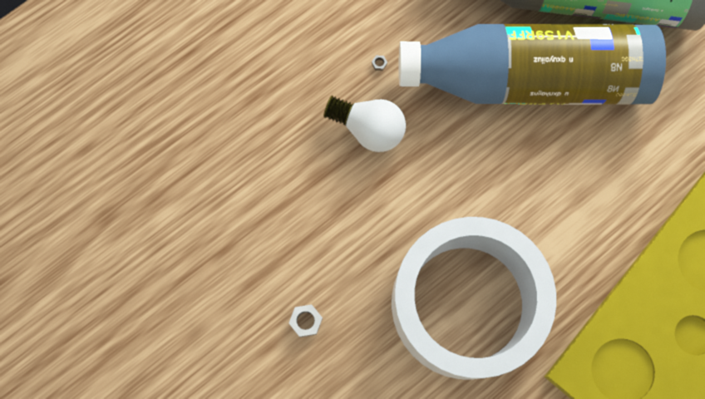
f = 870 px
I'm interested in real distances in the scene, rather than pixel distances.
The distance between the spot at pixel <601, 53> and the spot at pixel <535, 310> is 17.3 centimetres.
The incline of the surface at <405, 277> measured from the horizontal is 0°.
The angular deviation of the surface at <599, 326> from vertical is 90°.
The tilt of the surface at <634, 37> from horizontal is 20°.
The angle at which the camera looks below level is 77°.
